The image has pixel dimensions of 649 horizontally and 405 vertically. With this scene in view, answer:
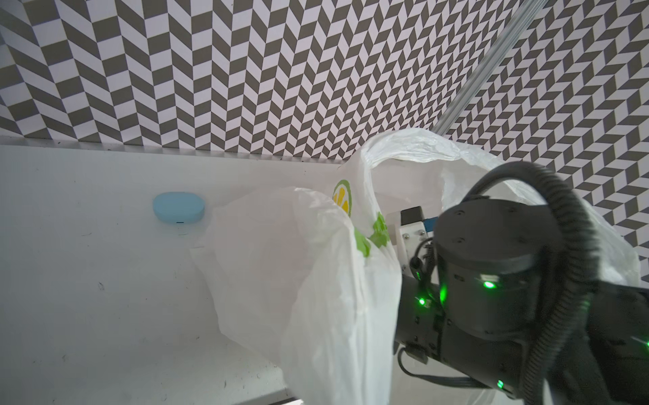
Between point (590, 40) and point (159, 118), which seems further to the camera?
point (590, 40)

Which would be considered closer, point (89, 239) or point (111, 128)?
point (89, 239)

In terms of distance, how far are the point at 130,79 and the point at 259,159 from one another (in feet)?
0.710

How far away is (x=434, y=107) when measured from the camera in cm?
64.5

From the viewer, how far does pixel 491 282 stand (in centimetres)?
12.0

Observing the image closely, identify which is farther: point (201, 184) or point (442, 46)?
point (442, 46)

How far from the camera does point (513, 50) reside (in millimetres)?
559

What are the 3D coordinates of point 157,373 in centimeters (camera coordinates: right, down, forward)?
(-19.1, 15.1, 23.0)

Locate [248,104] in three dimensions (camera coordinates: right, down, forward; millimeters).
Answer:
(-174, -195, 419)

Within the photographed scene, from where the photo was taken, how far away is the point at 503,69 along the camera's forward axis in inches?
22.83

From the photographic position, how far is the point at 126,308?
0.249 m

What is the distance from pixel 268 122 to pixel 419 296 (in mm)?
426

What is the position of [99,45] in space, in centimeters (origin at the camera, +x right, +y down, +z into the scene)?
(-31.2, -20.6, 29.0)

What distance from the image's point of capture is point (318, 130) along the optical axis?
20.93 inches

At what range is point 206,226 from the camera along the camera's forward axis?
13.60 inches

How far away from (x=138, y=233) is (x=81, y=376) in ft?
0.492

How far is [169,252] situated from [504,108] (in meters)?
0.785

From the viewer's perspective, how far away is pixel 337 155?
0.623 m

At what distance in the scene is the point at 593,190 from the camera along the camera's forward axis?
48.3cm

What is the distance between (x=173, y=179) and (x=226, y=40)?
21.8 centimetres

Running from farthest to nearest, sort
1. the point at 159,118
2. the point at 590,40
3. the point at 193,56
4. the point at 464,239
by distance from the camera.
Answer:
the point at 590,40 → the point at 159,118 → the point at 193,56 → the point at 464,239

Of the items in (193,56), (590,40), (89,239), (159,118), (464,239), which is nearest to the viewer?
(464,239)

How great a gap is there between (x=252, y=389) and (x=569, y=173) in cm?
72.5
